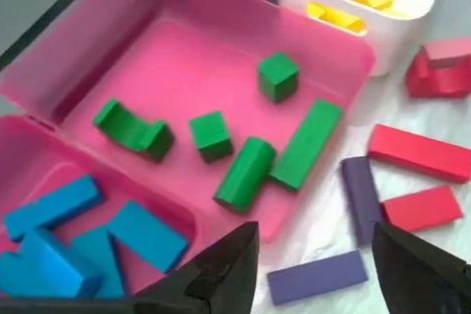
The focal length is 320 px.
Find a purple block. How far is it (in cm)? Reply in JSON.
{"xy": [308, 279], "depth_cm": 24.6}
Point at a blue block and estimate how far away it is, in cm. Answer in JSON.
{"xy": [138, 229], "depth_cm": 24.4}
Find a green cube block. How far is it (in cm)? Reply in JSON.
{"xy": [209, 129], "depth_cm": 27.3}
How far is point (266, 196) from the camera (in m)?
0.284
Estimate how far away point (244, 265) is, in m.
0.086
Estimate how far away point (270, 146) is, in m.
0.272
